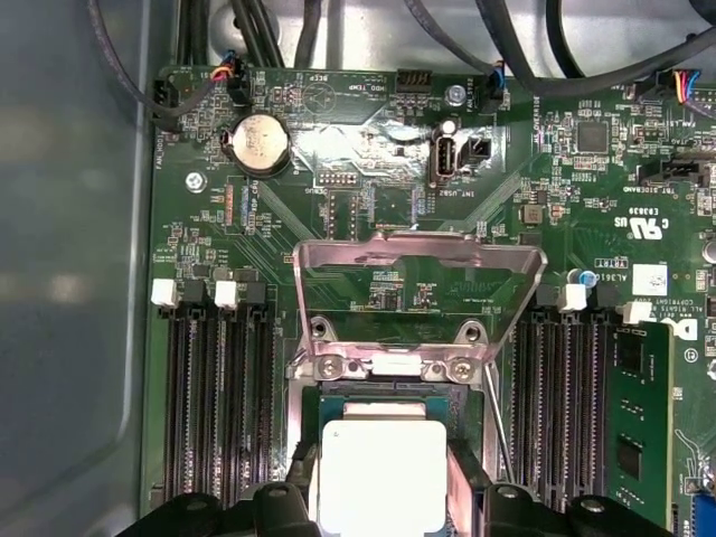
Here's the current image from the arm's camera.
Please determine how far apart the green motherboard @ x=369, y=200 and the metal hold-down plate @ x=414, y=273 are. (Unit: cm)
3.1
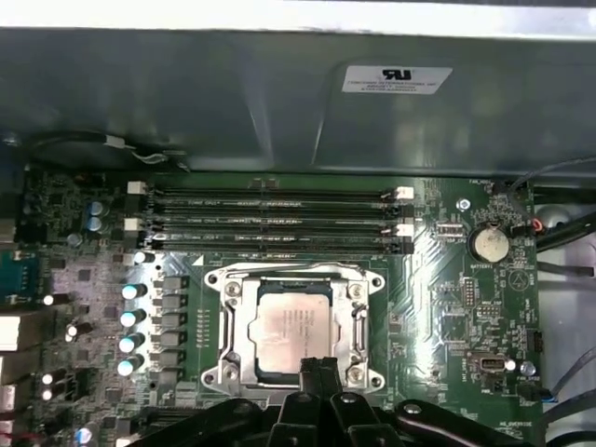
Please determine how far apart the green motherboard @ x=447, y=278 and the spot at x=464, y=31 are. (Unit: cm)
17.1
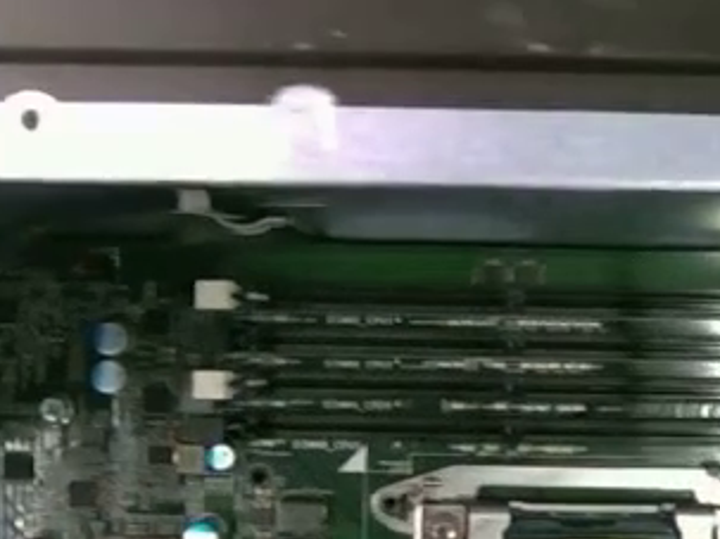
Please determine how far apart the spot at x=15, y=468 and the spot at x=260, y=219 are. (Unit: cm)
8.8
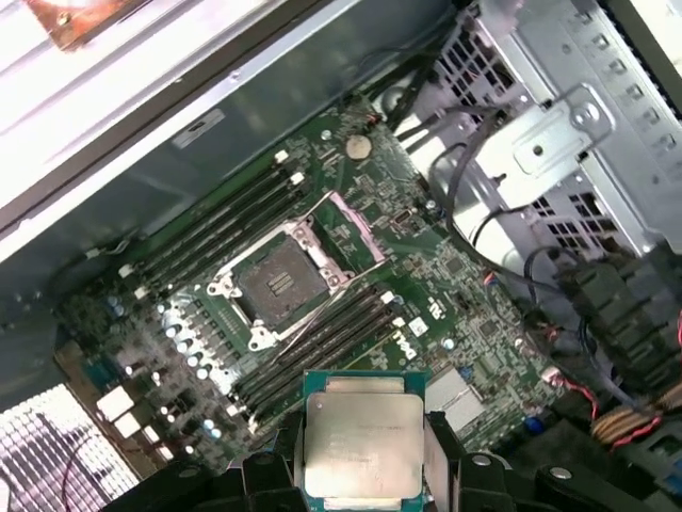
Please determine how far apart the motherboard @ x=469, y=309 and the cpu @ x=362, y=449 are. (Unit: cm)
22.1
